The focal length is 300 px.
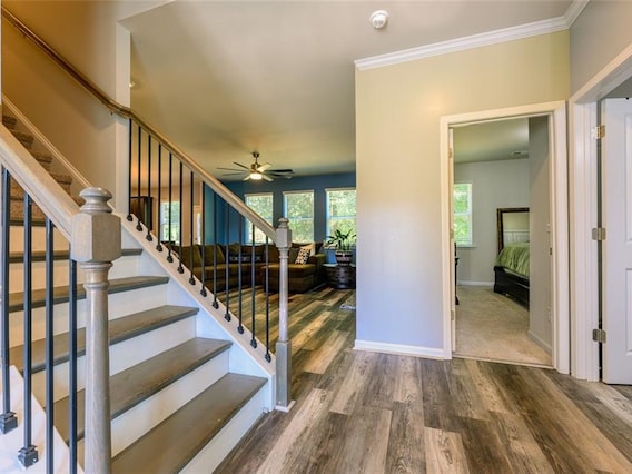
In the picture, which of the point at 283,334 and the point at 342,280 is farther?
the point at 342,280

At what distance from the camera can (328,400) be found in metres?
1.84

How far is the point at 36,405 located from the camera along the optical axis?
3.12 ft

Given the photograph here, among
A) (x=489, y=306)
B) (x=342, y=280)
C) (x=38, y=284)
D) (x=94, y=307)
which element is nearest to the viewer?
(x=94, y=307)

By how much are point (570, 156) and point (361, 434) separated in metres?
2.33

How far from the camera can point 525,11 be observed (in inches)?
82.9

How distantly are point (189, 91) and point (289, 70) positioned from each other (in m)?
1.19

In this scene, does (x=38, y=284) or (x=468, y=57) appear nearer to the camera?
(x=38, y=284)

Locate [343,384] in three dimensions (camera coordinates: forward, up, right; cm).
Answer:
(205, -101, 18)

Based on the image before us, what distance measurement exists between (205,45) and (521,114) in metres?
2.56

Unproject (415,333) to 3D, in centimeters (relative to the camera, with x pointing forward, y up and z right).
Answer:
(255, -82, 84)

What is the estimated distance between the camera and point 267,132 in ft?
15.0

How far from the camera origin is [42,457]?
0.87 meters

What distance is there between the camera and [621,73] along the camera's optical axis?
5.77 ft

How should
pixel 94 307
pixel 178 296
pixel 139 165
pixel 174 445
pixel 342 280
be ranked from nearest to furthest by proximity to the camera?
pixel 94 307 → pixel 174 445 → pixel 178 296 → pixel 139 165 → pixel 342 280

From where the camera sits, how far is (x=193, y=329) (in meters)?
1.80

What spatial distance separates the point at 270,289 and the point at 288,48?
387 centimetres

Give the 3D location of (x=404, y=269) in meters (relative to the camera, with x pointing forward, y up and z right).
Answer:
(2.60, -0.28, 0.76)

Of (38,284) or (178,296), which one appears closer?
(38,284)

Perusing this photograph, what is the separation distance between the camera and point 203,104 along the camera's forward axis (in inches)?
140

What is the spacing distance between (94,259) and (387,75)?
107 inches

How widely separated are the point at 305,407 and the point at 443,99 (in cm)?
253

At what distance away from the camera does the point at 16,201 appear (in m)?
1.71
